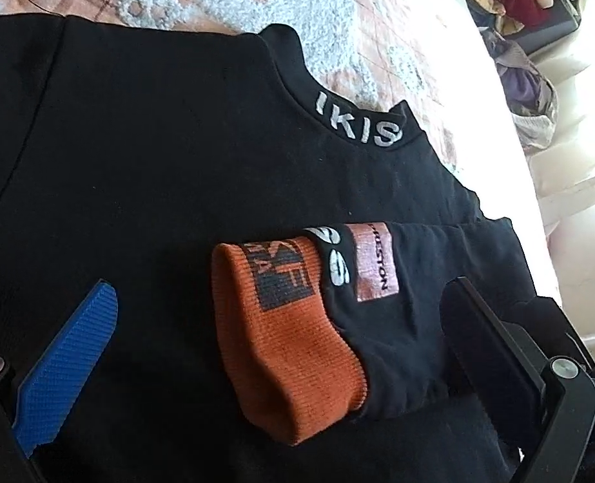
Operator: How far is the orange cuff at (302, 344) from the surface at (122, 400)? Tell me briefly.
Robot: The orange cuff at (302, 344) and the surface at (122, 400) sit about 7.3 cm from each other.
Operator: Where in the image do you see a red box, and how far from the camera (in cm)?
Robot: This photo doesn't show any red box.
